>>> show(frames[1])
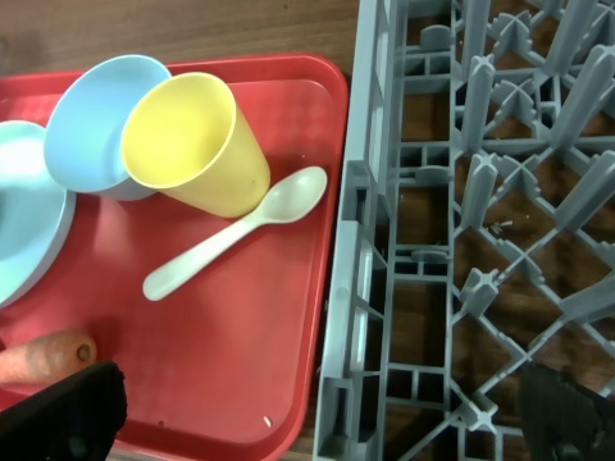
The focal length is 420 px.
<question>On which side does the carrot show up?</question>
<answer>left</answer>
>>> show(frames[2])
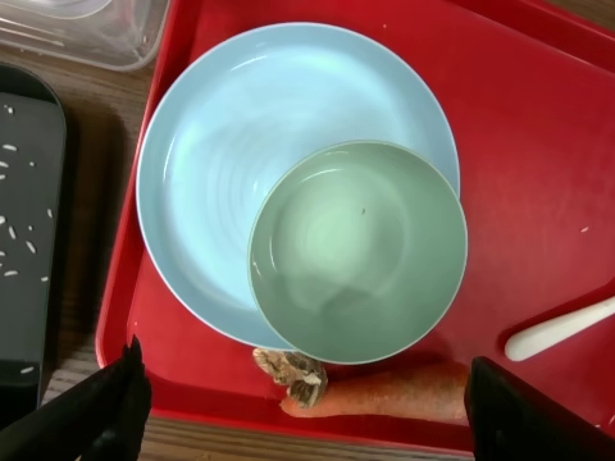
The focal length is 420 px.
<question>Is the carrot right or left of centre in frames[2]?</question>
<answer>right</answer>
